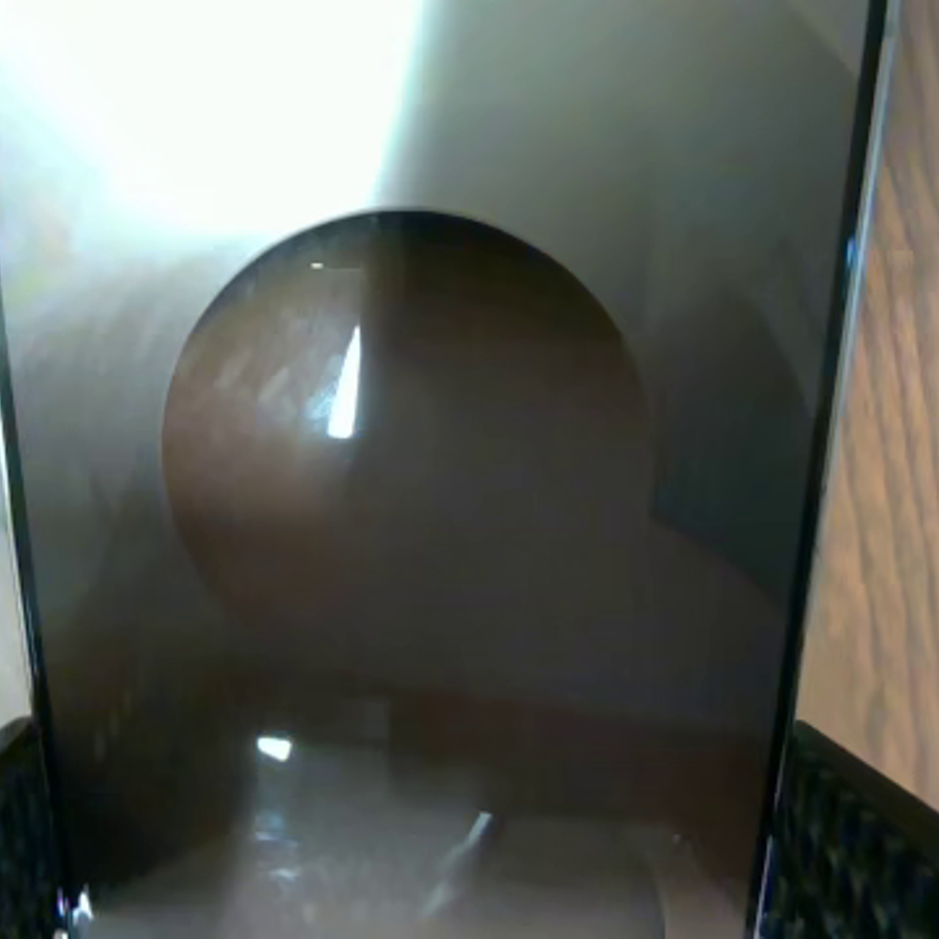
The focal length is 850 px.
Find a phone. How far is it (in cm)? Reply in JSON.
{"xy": [418, 259], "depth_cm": 7.6}
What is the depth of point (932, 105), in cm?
24.8
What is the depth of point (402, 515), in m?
0.082
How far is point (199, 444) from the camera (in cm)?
8.0
